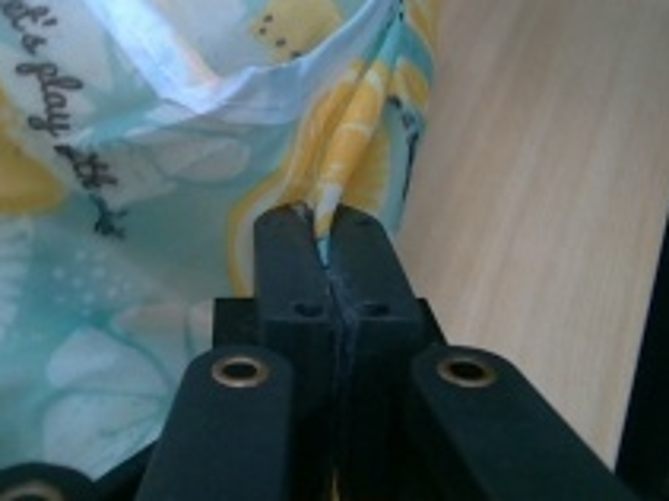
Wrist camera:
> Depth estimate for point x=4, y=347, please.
12.7 cm from the camera.
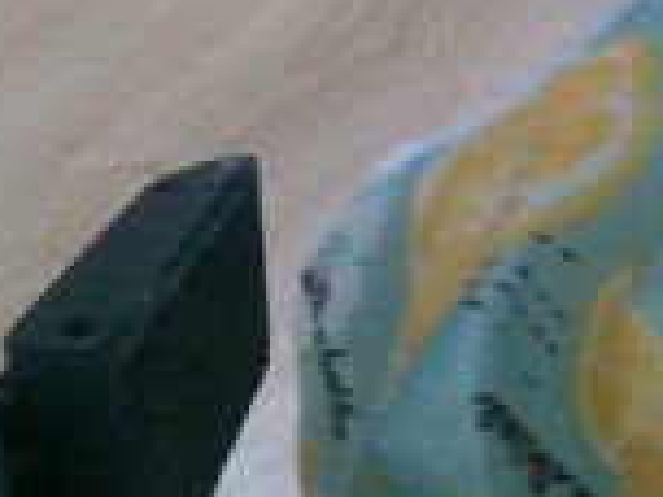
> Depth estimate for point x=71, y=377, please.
7.2 cm from the camera.
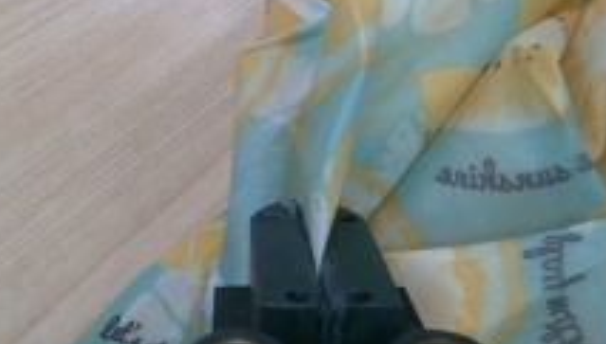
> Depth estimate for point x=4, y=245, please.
15.3 cm from the camera.
